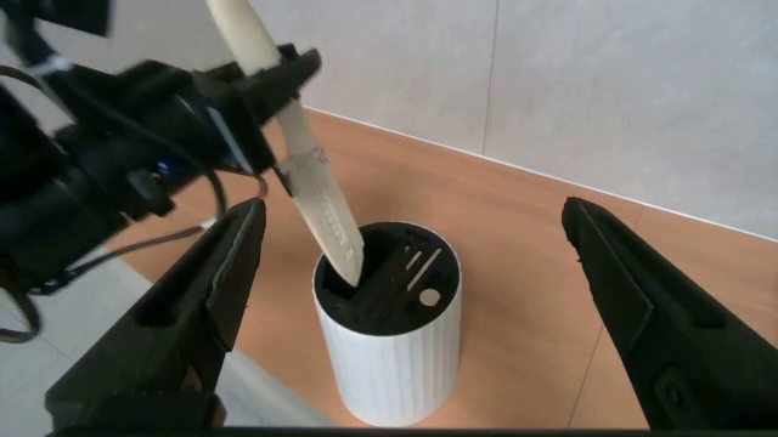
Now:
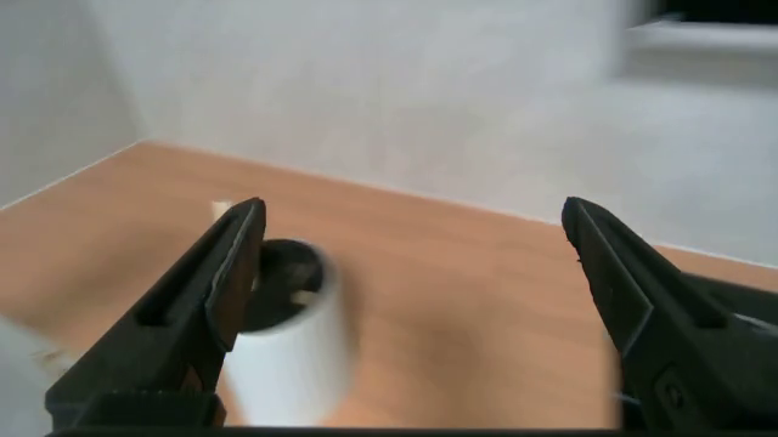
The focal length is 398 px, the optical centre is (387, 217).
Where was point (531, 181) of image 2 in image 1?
[713, 164]
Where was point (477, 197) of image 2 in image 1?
[628, 176]
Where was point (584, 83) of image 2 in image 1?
out of view
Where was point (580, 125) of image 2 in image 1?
out of view
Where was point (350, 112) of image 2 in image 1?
[482, 64]
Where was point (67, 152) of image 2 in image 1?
hidden
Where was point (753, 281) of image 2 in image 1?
out of view
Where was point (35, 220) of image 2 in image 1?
hidden
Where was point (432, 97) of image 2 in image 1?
[593, 50]
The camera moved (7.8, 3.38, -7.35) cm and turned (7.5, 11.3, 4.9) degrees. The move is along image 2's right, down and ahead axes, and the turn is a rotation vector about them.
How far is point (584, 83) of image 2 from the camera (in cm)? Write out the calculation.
In image 1: out of view, so can't triangulate
Depth by eye: about 60.4 cm
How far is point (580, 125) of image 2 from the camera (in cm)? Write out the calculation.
In image 1: out of view, so can't triangulate
Depth by eye: about 63.9 cm
